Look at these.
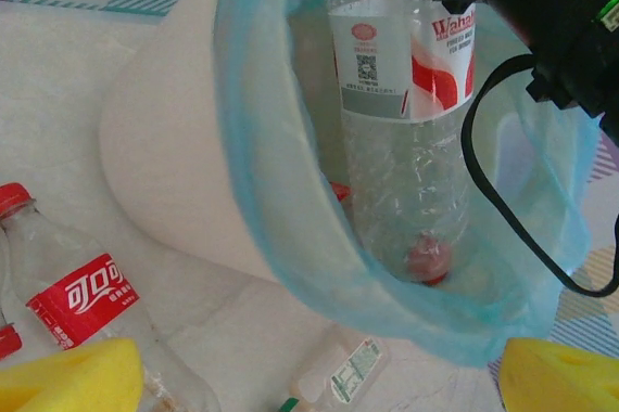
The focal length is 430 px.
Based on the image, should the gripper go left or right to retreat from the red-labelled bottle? Right
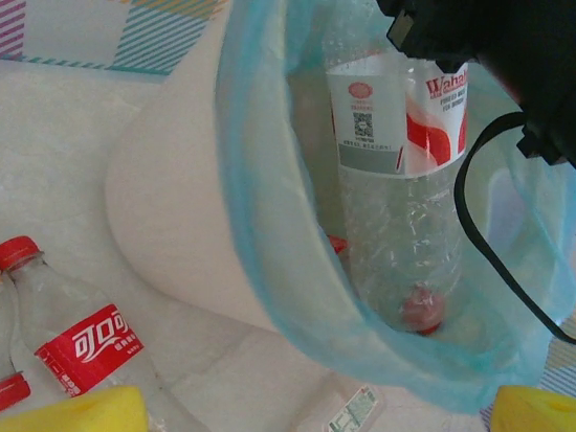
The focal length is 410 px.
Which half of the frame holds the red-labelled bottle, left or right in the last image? Left
